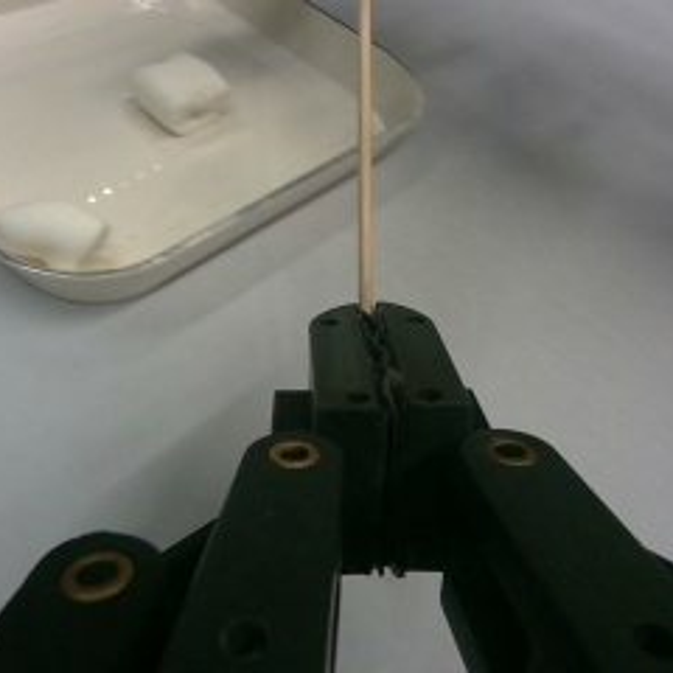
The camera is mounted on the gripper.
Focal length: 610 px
the marshmallow at (178, 85) how wide 0.024 m
Report the depth value at the marshmallow at (178, 85). 0.192 m
